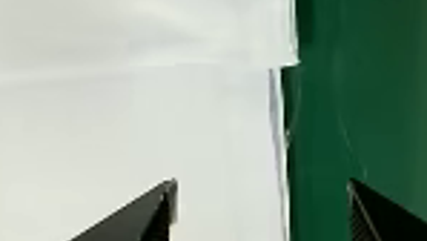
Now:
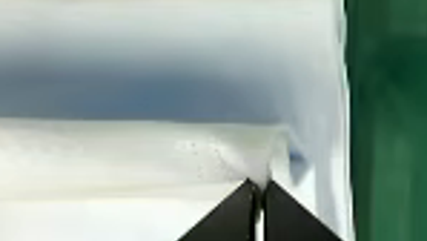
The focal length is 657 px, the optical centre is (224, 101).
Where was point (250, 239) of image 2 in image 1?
on the gripper
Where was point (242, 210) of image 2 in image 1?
on the gripper
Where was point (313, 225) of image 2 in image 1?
on the gripper
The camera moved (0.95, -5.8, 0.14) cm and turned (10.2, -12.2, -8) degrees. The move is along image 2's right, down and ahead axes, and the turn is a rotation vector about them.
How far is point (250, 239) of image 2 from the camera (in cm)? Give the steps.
Match in image 1: it moves with the camera, so can't triangulate
Estimated depth ≈ 13.0 cm
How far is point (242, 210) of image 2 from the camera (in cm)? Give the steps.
Match in image 1: it moves with the camera, so can't triangulate
Estimated depth ≈ 14.4 cm
